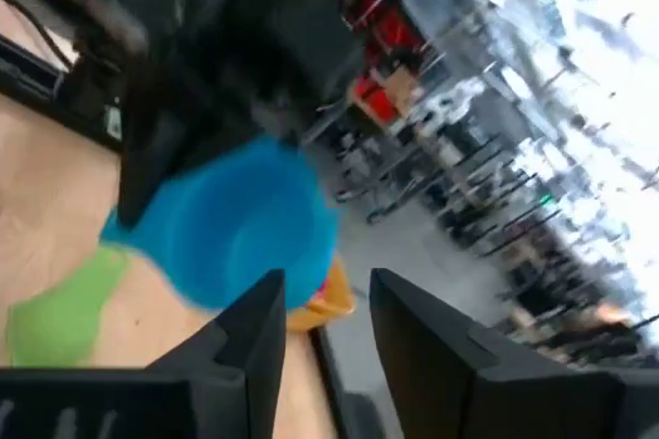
Could you tell me how far to the left or right the yellow-orange basket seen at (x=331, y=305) is from the fingers (centimetres)? A rough figure will do. -> Around 4 cm right.
How far does the hand have to reach forward to get level with the yellow-orange basket (centimetres)? A rough figure will do. -> 34 cm from the fingertips.
Which way in the onboard image, up or down, gets the tool pointing at the yellow-orange basket? -> Should be down.
